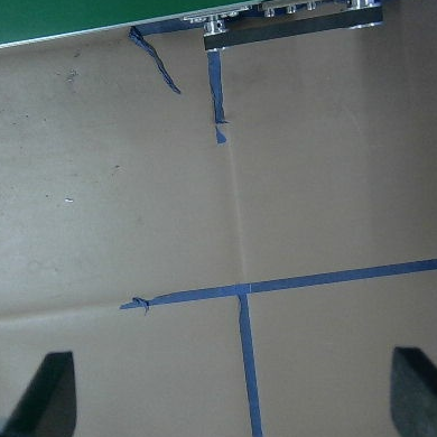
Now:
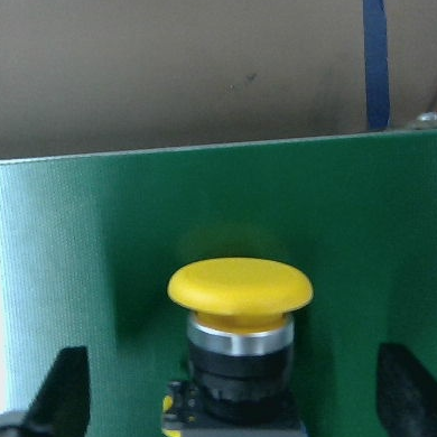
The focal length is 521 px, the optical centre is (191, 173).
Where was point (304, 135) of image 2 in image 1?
out of view
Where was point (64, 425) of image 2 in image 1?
on the gripper
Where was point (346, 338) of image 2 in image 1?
out of view
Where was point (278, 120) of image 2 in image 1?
out of view
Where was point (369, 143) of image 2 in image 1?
out of view
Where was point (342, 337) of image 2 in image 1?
out of view
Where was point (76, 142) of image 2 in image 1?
out of view
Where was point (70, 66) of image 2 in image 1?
out of view
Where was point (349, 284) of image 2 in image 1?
out of view
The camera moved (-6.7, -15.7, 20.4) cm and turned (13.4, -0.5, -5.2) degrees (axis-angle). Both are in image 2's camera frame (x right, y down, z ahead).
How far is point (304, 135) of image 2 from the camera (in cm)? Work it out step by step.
In image 1: out of view, so can't triangulate
Depth by eye ≈ 23.2 cm
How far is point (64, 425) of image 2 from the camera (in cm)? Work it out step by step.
In image 1: it moves with the camera, so can't triangulate
Depth by eye ≈ 12.5 cm
